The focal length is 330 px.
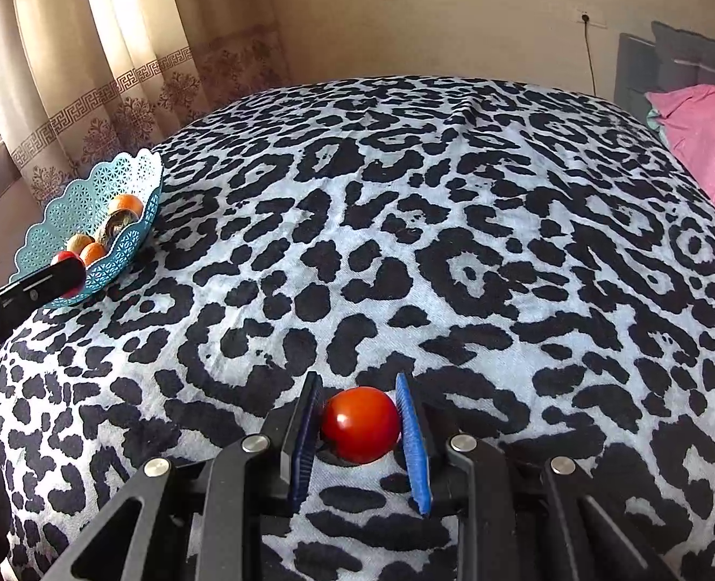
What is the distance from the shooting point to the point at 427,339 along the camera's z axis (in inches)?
6.53

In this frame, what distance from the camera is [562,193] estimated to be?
0.722ft

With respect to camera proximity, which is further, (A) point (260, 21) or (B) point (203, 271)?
(A) point (260, 21)

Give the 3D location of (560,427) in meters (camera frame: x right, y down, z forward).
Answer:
(0.094, 0.063, 0.122)

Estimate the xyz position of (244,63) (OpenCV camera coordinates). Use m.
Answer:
(-0.480, -0.966, 1.108)

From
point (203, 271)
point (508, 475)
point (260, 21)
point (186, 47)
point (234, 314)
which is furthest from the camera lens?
point (260, 21)

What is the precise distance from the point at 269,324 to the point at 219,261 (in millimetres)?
81

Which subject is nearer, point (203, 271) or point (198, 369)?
point (198, 369)

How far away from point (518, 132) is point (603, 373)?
25.8cm

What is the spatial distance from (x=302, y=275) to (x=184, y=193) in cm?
20.5

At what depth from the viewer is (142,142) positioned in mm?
691

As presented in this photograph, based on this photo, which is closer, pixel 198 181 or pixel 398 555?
pixel 398 555

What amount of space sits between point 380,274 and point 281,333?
2.66 inches

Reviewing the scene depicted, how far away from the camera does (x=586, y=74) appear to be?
3.321 ft

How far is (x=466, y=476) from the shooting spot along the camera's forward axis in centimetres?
6.8

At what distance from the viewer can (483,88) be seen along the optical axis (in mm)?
383

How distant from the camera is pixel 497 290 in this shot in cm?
17.7

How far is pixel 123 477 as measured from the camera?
124 millimetres

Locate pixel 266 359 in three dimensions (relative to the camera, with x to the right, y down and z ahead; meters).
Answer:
(-0.050, 0.037, 0.173)

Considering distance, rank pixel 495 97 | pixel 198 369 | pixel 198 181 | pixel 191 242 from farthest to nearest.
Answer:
pixel 495 97, pixel 198 181, pixel 191 242, pixel 198 369

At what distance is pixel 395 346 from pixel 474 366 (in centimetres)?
4.2

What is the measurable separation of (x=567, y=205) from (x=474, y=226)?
85 mm

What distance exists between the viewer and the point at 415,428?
85mm
